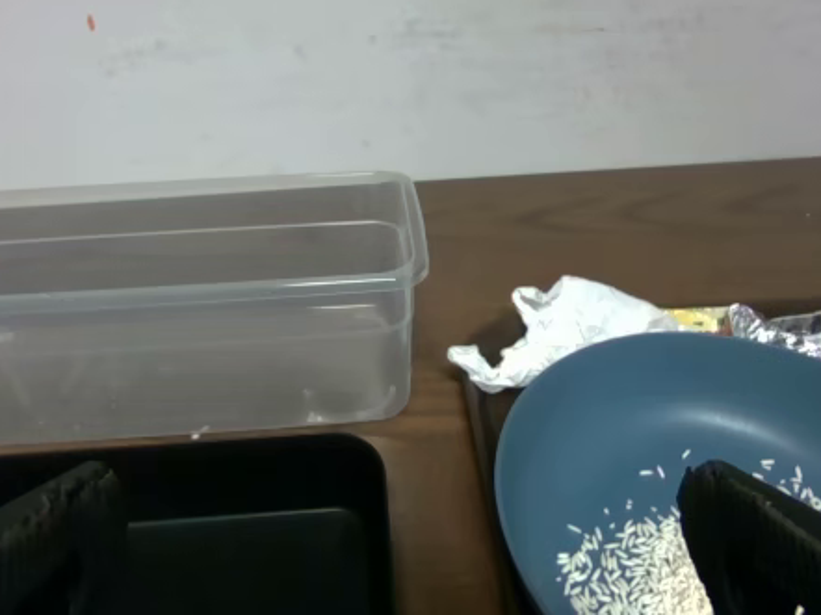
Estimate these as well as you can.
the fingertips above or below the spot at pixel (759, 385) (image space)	below
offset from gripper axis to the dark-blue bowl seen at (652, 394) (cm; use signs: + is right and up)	(13.0, -11.6)
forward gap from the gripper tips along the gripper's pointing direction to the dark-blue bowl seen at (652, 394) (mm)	183
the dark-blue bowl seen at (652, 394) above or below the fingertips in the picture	above
